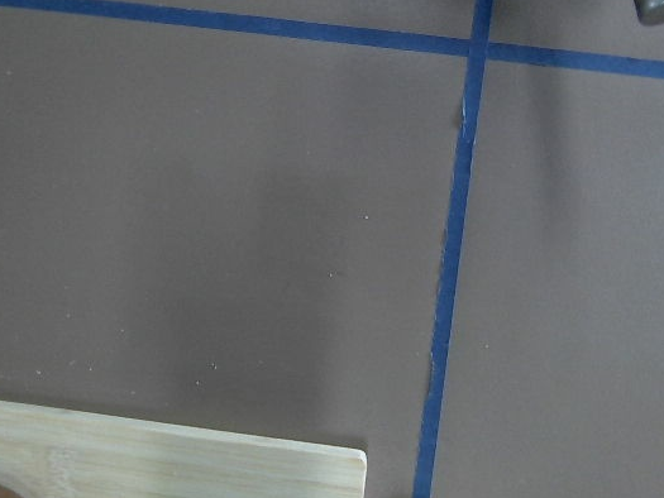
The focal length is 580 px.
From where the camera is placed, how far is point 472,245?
1.115 feet

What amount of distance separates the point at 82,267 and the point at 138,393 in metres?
0.083

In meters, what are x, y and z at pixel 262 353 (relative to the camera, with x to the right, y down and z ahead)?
(-0.041, 0.062, 0.347)

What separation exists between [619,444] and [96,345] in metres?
0.313

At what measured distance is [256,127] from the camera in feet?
1.153

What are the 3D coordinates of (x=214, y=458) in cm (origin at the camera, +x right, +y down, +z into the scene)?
(-6.7, 11.9, 33.4)

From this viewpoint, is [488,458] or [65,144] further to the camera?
[65,144]

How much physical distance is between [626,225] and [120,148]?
0.302 metres

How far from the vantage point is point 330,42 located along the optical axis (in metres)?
0.349

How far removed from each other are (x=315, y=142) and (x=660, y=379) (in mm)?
244

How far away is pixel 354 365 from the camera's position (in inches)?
13.50

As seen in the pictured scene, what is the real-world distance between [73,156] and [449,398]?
0.877 ft

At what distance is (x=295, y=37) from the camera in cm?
35.1

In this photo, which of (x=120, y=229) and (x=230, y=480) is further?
(x=120, y=229)

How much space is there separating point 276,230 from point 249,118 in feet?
0.227

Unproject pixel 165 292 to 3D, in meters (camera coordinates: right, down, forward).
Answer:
(-0.100, 0.026, 0.353)

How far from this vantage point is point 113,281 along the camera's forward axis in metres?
0.355

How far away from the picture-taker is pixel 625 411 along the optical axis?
33.1 centimetres

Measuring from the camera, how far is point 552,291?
0.336 metres

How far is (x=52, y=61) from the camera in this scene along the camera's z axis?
362mm
